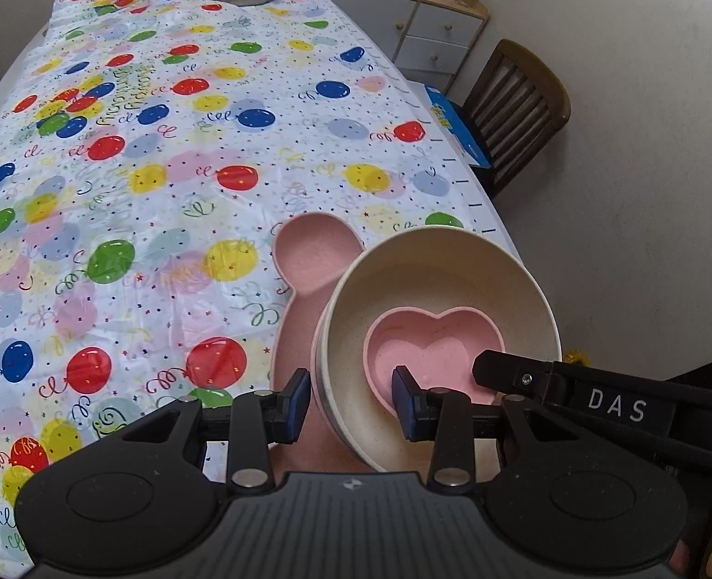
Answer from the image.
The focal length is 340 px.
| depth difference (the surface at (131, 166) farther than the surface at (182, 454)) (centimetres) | 23.4 |
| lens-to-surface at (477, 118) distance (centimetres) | 104.6 |
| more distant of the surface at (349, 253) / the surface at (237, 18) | surface at (237, 18) |
